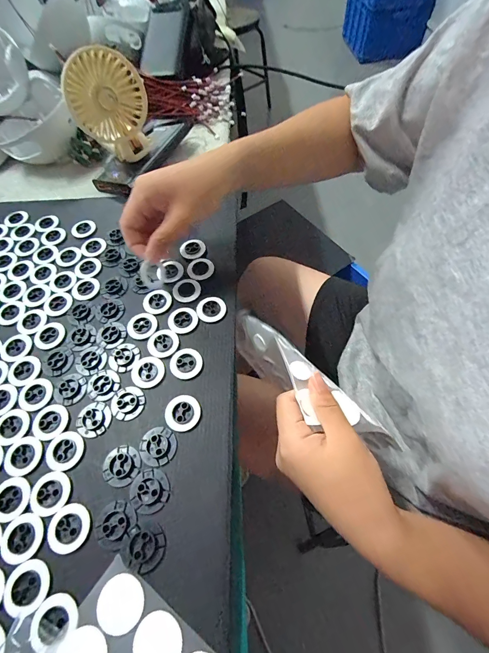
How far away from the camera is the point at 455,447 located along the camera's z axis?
214 mm

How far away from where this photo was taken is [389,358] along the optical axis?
0.299 meters

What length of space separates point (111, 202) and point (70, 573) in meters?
0.384

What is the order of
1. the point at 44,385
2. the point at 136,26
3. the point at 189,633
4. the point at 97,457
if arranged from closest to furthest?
the point at 189,633
the point at 97,457
the point at 44,385
the point at 136,26

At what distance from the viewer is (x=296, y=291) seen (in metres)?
0.704

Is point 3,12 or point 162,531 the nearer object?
point 162,531

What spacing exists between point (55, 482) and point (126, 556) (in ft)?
0.247

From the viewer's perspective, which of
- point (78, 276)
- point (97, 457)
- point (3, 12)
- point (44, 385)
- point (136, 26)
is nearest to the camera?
point (97, 457)

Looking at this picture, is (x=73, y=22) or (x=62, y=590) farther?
(x=73, y=22)

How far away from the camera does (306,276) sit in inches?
27.29

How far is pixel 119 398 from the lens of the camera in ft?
0.868

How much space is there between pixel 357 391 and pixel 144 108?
0.440 metres

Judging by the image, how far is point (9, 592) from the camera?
0.201 metres

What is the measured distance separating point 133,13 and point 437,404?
0.870m

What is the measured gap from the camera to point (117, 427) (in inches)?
10.02

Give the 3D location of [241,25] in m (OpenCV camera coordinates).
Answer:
(-0.019, -1.465, 1.485)

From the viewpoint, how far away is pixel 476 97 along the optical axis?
224 mm

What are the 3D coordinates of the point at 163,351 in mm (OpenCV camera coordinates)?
(-73, 22, 285)

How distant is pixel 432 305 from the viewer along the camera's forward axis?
0.797 ft

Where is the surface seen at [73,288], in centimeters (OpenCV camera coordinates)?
(-17.9, -4.0, 32.5)

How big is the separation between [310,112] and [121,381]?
33.6 centimetres

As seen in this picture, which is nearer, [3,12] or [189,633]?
[189,633]

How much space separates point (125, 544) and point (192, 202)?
0.259 meters
